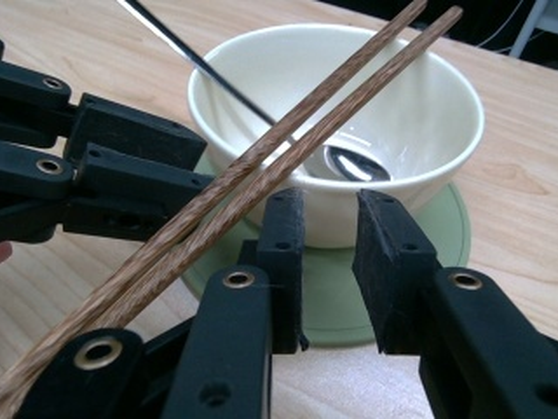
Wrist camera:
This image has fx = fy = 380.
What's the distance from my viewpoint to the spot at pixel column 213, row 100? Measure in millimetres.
172 mm.
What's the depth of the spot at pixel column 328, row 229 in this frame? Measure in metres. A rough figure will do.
0.15 m.
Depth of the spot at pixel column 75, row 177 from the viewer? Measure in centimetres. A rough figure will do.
10 cm.
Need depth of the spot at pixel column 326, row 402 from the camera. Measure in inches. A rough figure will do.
6 in.
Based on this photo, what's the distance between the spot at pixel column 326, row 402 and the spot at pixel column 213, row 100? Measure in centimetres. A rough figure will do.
13 cm.
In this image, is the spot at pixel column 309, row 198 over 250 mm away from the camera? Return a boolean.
False
